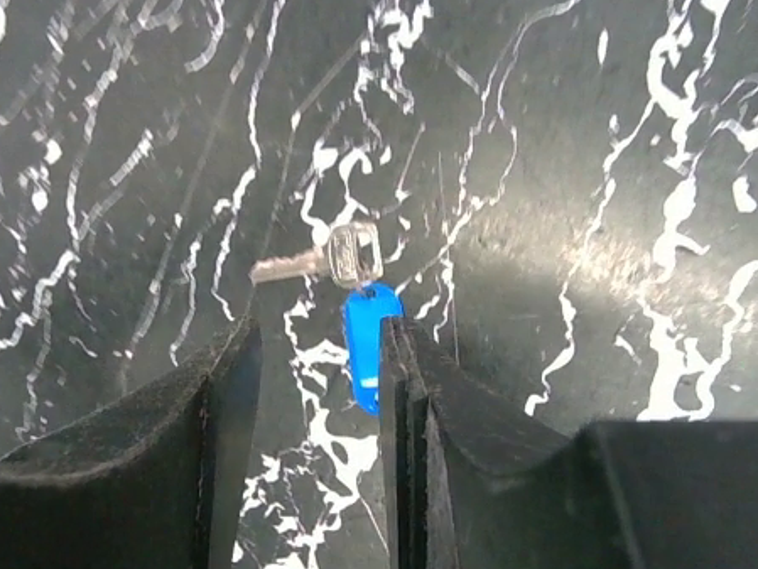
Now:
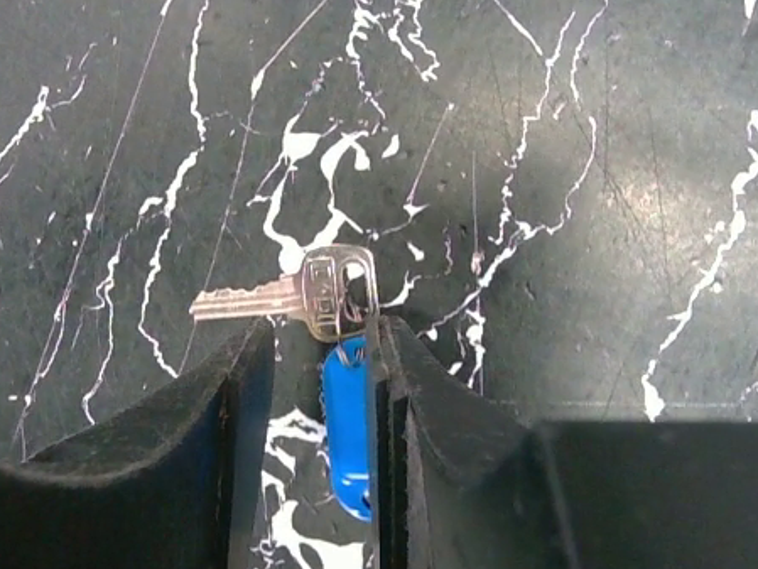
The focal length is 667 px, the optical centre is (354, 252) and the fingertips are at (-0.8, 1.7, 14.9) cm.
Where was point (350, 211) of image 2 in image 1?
[360, 200]
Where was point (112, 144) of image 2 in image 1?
[196, 167]
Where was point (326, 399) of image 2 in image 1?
[348, 331]
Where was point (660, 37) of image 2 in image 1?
[551, 77]
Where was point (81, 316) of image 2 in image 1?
[171, 289]
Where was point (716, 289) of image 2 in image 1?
[601, 231]
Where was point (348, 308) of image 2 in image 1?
[361, 265]
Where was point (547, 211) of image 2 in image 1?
[489, 190]
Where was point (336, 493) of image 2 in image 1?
[357, 400]
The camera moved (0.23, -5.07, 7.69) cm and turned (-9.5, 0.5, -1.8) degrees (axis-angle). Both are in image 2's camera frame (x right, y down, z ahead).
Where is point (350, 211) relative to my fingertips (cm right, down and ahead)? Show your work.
Match in image 1: (360, 200)
Lens distortion: small
Corrected for the turn = (360, 200) rotated by (9.5, -0.5, 1.8) degrees = (358, 86)
Disparity in y = 86 − 211 = -125 px
Pixels from centre = 86 − 252 = -166 px
Depth = (focal length × move down − pixels from centre × move ahead) / disparity = (667 × (-5.07) − (-166) × 7.69) / (-125) = (-3381.69 − (-1276.54)) / (-125) = -2105.15 / (-125) = 16.8 cm
Right of the camera = (x − centre x) × depth / focal length = (350 − 354) × 16.8 / 667 = -0.1 cm
Down from the camera = (y − centre y) × depth / focal length = (211 − 252) × 16.8 / 667 = -1.0 cm
From the fingertips = (right, down, depth) − fingertips = (-0.1, -1.0, 16.8) − (-0.8, 1.7, 14.9) = (0.7, -2.7, 1.9) cm
Is that point where the fingertips would close? no
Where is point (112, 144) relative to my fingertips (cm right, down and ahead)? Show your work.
Match in image 1: (196, 167)
Lens distortion: small
Corrected for the turn = (196, 167) rotated by (9.5, -0.5, 1.8) degrees = (189, 45)
Disparity in y = 45 − 144 = -99 px
Pixels from centre = 45 − 252 = -207 px
Depth = (focal length × move down − pixels from centre × move ahead) / disparity = (667 × (-5.07) − (-207) × 7.69) / (-99) = (-3381.69 − (-1591.83)) / (-99) = -1789.86 / (-99) = 18.1 cm
Right of the camera = (x − centre x) × depth / focal length = (112 − 354) × 18.1 / 667 = -6.6 cm
Down from the camera = (y − centre y) × depth / focal length = (144 − 252) × 18.1 / 667 = -2.9 cm
From the fingertips = (right, down, depth) − fingertips = (-6.6, -2.9, 18.1) − (-0.8, 1.7, 14.9) = (-5.8, -4.6, 3.2) cm
Is that point where the fingertips would close? no
